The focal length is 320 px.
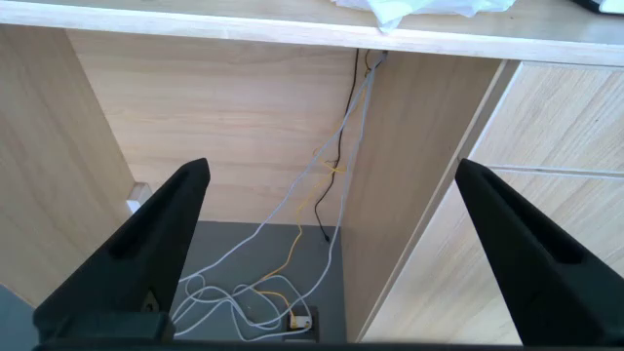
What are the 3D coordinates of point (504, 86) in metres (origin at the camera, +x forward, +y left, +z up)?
(0.303, -0.177, 0.091)

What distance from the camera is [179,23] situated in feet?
0.829

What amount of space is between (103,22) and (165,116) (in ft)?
2.383

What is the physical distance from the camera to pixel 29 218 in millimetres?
696

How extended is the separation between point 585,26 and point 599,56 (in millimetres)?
35

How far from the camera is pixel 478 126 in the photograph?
0.348 m

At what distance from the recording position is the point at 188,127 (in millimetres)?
954

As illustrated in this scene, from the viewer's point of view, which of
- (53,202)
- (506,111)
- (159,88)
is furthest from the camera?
(159,88)

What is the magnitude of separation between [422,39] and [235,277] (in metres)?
1.033

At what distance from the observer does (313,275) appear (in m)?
1.145

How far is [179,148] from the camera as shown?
3.328 ft

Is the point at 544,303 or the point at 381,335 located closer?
the point at 544,303

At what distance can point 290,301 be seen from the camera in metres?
1.084

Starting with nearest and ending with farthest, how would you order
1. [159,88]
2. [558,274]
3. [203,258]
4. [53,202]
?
[558,274] → [53,202] → [159,88] → [203,258]

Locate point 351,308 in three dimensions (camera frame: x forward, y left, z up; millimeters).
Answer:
(976, -114, -367)

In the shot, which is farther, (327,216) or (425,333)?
(327,216)

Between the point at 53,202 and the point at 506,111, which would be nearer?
the point at 506,111

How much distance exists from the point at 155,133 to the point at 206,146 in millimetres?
148

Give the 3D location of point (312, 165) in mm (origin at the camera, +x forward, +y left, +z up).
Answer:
(1044, 1, 60)

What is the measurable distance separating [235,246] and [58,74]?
0.720m

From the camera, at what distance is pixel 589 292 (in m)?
0.075

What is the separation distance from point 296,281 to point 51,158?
0.767 meters

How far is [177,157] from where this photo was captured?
1039 mm
